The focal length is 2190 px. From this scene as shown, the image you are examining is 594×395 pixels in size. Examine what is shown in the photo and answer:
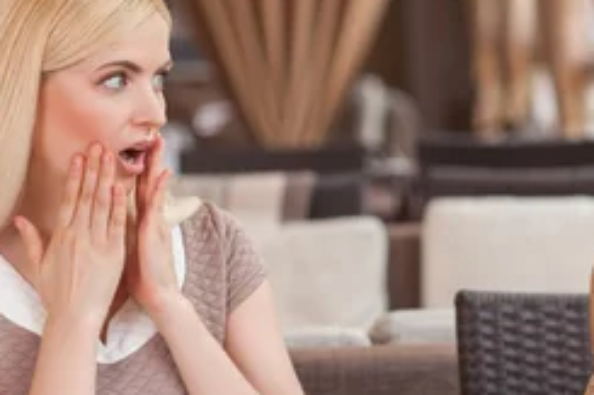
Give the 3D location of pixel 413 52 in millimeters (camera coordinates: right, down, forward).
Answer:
(637, -796, 11975)

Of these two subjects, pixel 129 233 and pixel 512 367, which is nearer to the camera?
pixel 129 233

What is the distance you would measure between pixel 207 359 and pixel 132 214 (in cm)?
17

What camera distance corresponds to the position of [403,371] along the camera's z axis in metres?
2.93

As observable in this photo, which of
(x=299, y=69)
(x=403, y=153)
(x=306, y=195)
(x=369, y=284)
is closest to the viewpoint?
(x=369, y=284)

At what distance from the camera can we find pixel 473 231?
478cm

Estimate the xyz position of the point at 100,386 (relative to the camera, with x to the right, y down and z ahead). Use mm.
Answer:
(-208, 200, 2334)

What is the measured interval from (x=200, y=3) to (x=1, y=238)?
6.14 metres

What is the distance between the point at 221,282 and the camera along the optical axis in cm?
243

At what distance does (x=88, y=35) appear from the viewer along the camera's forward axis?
7.59 ft

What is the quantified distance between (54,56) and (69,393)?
14.5 inches

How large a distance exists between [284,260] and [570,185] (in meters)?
0.96

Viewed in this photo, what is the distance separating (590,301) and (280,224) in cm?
274

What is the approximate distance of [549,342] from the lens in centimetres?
275

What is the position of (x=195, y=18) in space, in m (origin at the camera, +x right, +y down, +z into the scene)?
(-0.40, -0.70, 8.52)

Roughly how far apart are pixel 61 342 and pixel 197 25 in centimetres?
638

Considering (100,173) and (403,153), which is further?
(403,153)

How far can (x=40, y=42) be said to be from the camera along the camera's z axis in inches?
90.9

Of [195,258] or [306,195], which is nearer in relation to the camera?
[195,258]

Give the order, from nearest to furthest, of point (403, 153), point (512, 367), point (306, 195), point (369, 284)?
1. point (512, 367)
2. point (369, 284)
3. point (306, 195)
4. point (403, 153)

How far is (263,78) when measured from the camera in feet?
27.8

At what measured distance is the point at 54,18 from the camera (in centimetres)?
232

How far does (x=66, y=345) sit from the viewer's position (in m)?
2.20
